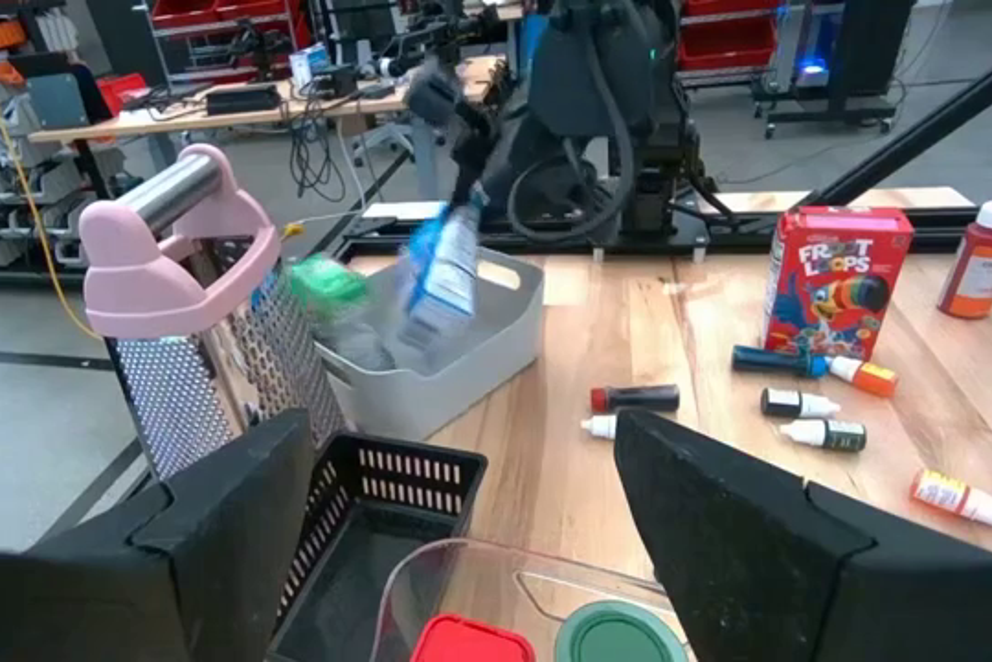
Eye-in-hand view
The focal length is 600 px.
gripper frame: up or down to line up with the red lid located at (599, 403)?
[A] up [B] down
B

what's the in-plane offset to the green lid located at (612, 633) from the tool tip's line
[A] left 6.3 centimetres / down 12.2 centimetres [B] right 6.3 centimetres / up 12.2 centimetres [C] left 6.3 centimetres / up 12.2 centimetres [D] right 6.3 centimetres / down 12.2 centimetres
D

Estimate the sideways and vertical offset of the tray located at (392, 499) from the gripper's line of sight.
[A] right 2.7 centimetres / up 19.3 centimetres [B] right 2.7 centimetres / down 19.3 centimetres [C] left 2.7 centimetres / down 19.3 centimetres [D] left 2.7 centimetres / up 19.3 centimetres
C

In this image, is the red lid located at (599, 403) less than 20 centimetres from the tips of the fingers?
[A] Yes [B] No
B

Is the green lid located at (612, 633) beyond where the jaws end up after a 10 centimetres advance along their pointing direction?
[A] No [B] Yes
A

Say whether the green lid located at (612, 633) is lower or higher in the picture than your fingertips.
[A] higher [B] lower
B

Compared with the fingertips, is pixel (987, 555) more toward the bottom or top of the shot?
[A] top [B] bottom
B

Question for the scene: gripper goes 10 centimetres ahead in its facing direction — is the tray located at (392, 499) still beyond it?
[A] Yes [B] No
A

